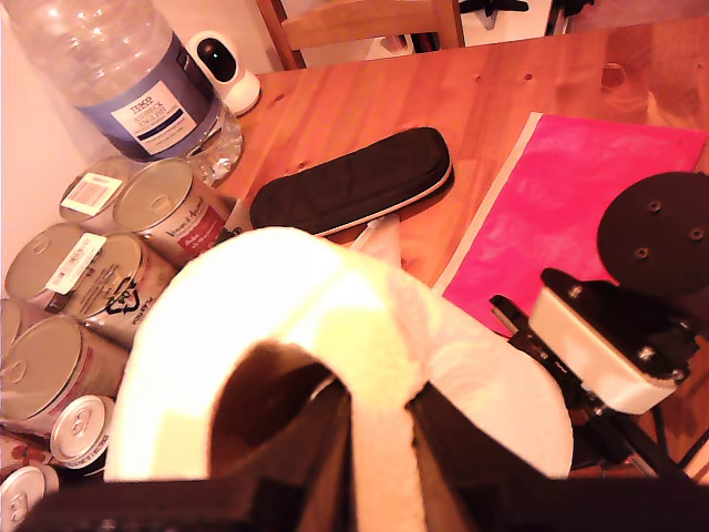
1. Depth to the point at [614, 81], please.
554 mm
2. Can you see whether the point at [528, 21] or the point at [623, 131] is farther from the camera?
The point at [528, 21]
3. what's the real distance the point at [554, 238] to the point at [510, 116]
184 mm
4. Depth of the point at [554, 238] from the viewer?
474 mm
